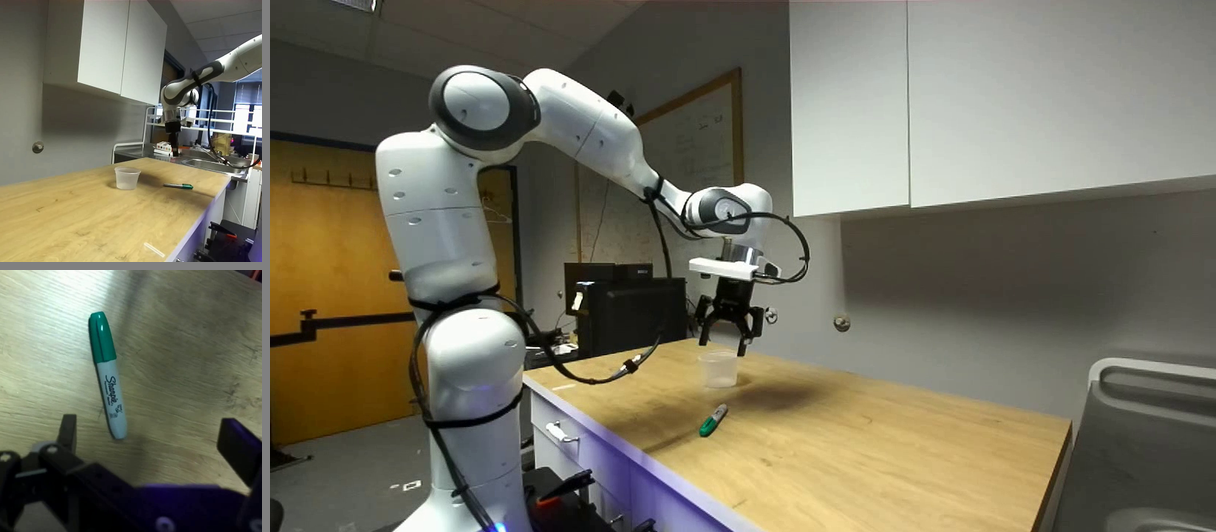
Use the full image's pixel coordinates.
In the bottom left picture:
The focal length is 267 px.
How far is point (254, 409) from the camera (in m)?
0.33
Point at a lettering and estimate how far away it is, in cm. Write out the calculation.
Position in the image: (111, 390)
Edges: (110, 377), (112, 405)
Size in the image = sqrt((112 - 110)^2 + (405 - 377)^2) = 28 px
Actual size: about 3.1 cm
Distance = focal length * actual size / size in the image = 267 * 3.1 / 28 = 29.6 cm
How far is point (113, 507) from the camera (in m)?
0.08
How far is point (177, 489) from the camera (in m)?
0.10
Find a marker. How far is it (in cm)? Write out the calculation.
Position in the image: (108, 375)
Edges: (97, 312), (118, 439)
Size in the image = sqrt((118 - 97)^2 + (439 - 312)^2) = 129 px
Actual size: about 14.1 cm
Distance = focal length * actual size / size in the image = 267 * 14.1 / 129 = 29.2 cm
